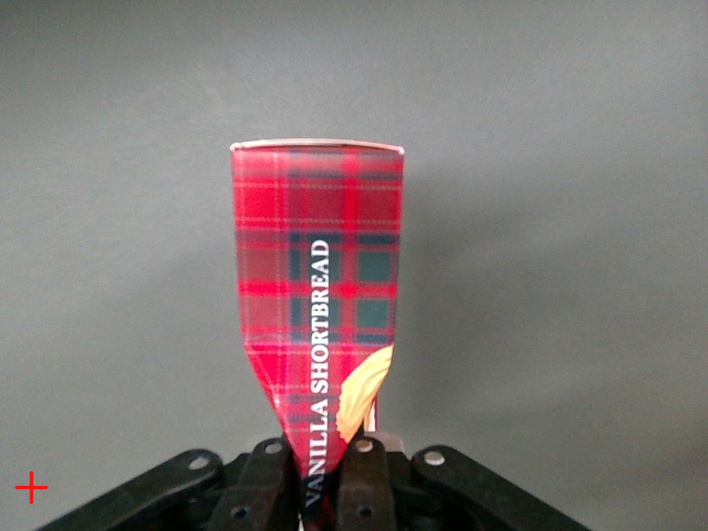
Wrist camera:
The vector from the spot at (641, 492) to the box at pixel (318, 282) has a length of 46 centimeters.
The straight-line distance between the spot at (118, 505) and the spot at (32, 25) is 37 centimeters.
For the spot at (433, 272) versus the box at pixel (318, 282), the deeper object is the spot at (433, 272).
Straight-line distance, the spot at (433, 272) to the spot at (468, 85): 15 centimeters.
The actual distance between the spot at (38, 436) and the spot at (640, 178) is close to 56 centimeters.
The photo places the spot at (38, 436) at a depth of 39 centimeters.
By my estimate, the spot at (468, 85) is 33 centimeters from the camera.
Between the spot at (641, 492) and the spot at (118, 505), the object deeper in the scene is the spot at (641, 492).
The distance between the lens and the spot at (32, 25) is 32 centimeters.
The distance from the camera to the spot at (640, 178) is 34 centimeters.
